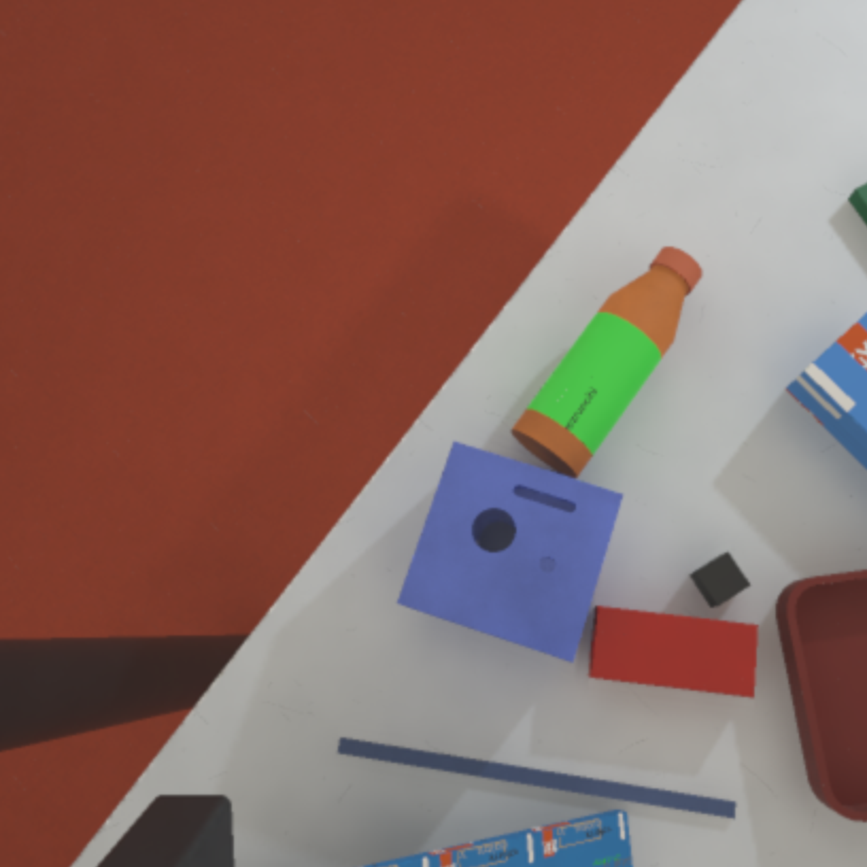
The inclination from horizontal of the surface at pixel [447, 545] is 0°.
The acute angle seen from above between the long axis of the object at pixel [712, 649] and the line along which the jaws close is 7°.
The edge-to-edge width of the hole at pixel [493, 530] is 0.024m.
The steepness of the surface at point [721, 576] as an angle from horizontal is 0°.
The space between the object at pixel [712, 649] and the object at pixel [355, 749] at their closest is 0.054m.
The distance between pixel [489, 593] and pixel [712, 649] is 0.129m.
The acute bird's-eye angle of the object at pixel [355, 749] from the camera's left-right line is 10°.
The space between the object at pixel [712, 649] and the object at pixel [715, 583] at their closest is 0.007m.
